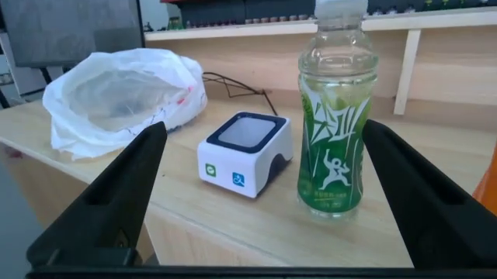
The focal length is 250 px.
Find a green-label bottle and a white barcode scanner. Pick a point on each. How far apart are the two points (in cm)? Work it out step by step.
Green-label bottle: pixel (335, 116), depth ≈ 21.5 cm
White barcode scanner: pixel (245, 153), depth ≈ 31.4 cm
Gap in the image plane ≈ 8.6 cm
Depth gap = 31.4 - 21.5 = 9.9 cm
Distance = sqrt(gap in the image plane^2 + depth gap^2) = sqrt(8.6^2 + 9.9^2) = 13.1 cm
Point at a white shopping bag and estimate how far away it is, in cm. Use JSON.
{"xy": [120, 96], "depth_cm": 66.6}
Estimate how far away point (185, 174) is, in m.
0.395
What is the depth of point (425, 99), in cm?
53.8
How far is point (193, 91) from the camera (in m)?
0.559
